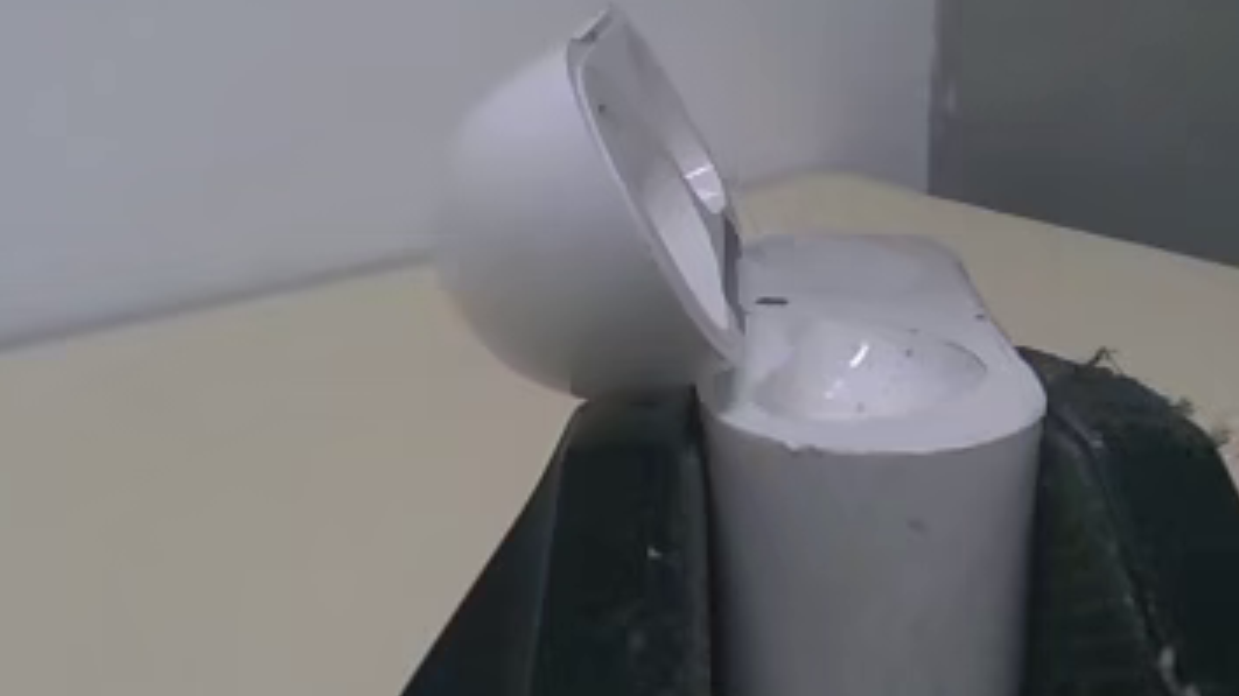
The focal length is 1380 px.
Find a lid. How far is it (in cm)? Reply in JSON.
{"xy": [586, 246], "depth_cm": 8.1}
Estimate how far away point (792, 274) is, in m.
0.094
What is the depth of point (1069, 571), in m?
0.075
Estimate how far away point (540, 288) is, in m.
0.083
